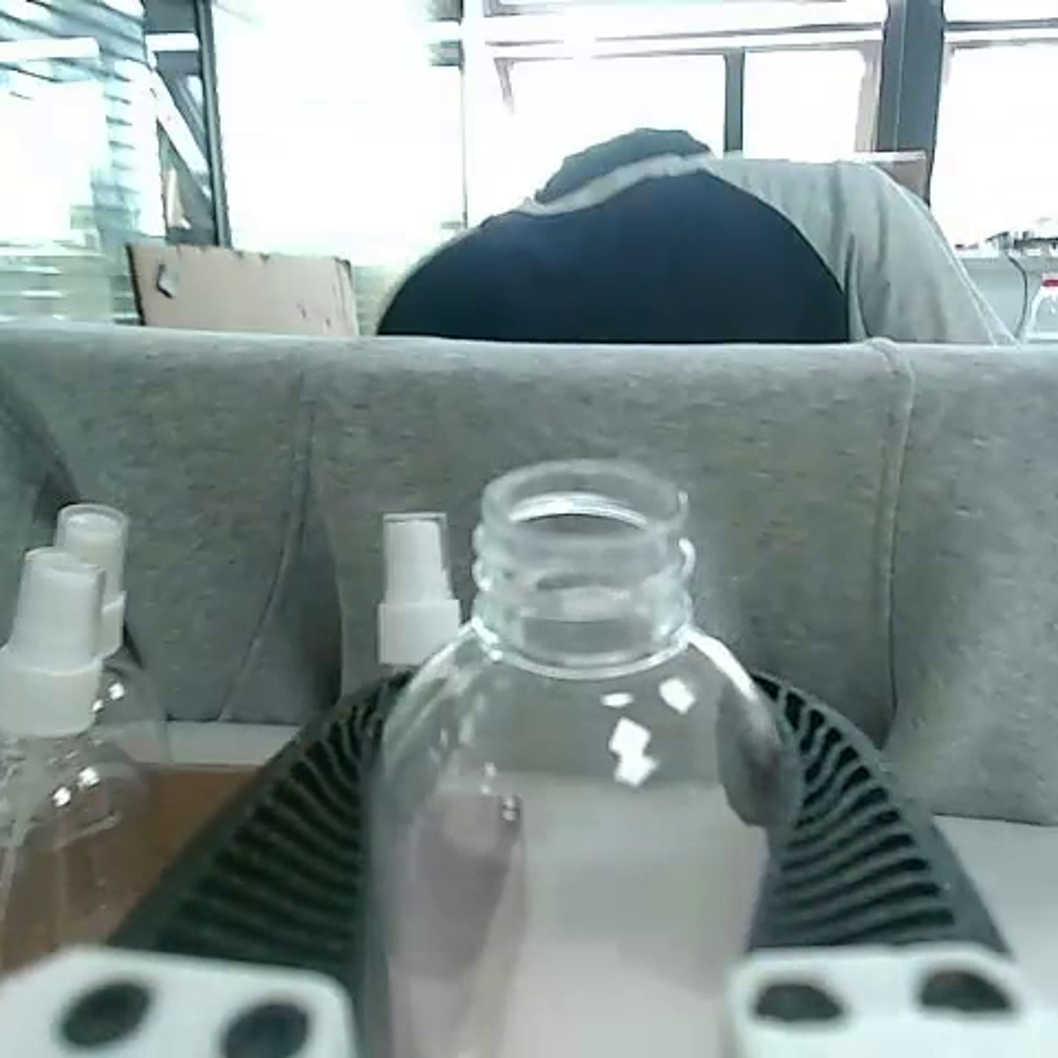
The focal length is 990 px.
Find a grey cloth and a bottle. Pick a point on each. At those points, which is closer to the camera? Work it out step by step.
Grey cloth: pixel (975, 545), depth ≈ 39.7 cm
Bottle: pixel (574, 794), depth ≈ 10.1 cm
Compare the depths: 10.1 < 39.7
Answer: bottle
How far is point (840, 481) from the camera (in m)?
0.41
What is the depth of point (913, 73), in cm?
248.3
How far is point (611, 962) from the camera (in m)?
0.10
